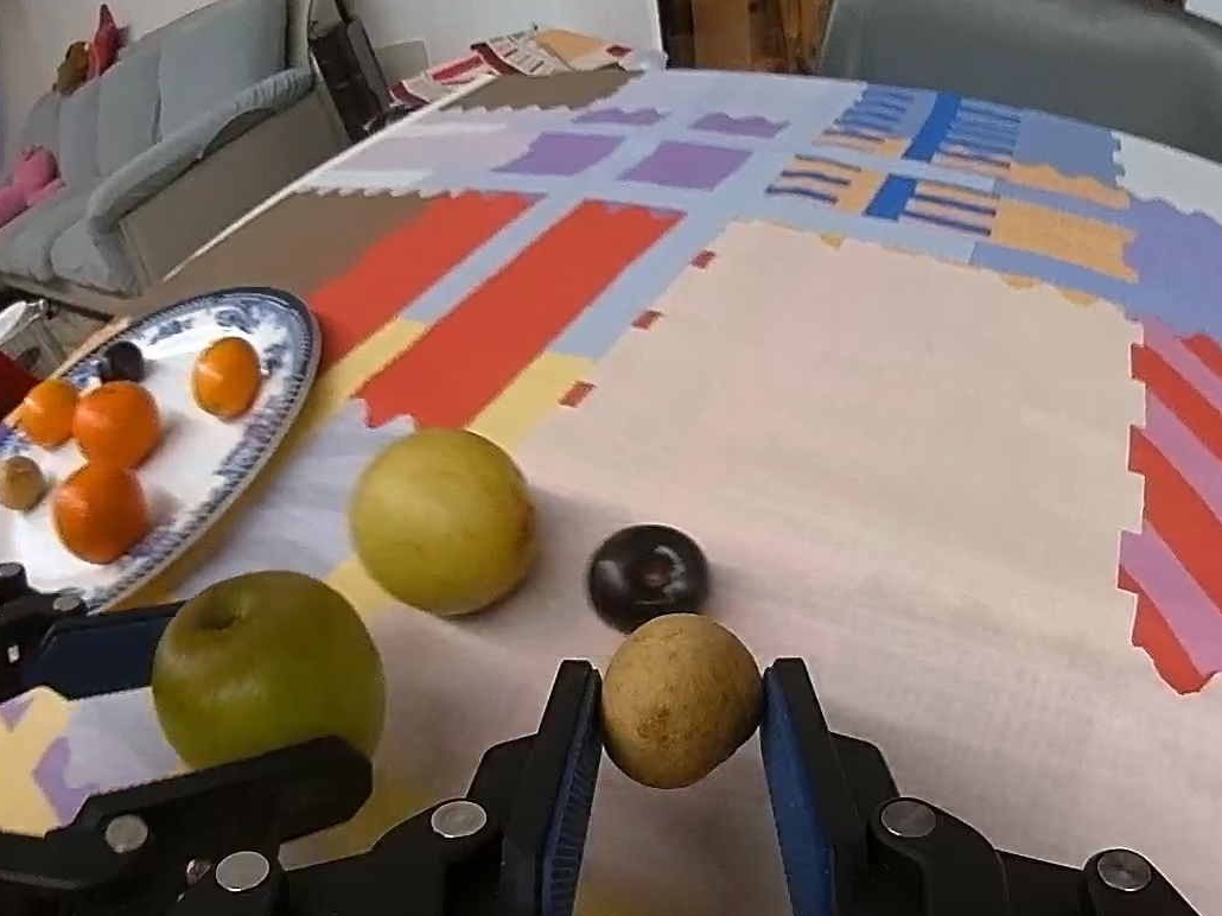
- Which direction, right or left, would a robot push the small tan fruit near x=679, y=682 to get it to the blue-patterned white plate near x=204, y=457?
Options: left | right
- left
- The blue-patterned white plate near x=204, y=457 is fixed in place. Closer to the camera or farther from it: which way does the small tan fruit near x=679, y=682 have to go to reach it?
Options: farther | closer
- farther
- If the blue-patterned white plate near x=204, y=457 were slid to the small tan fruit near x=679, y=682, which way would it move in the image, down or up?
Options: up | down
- down
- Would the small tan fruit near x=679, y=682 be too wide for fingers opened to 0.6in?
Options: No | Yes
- Yes
